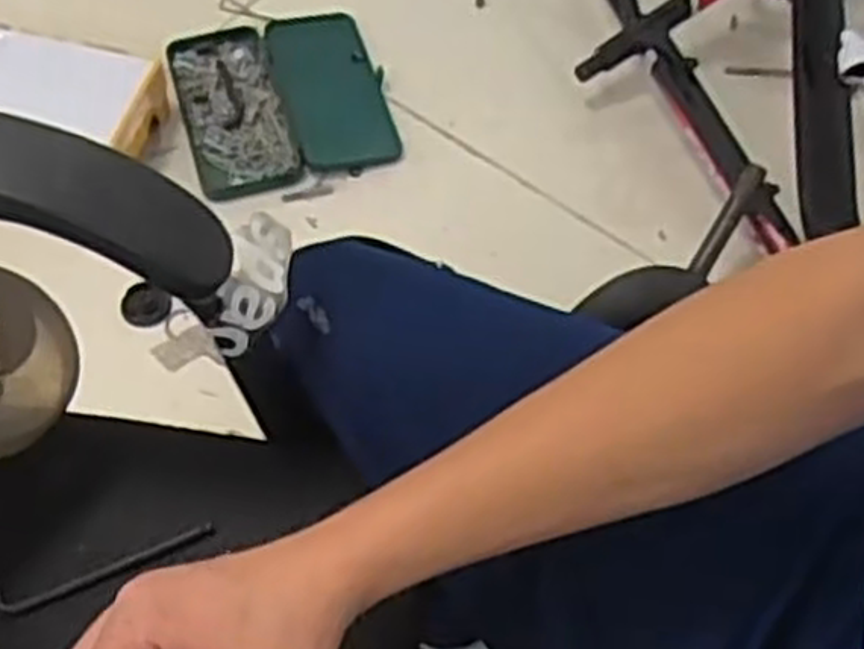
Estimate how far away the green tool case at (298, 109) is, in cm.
132.0
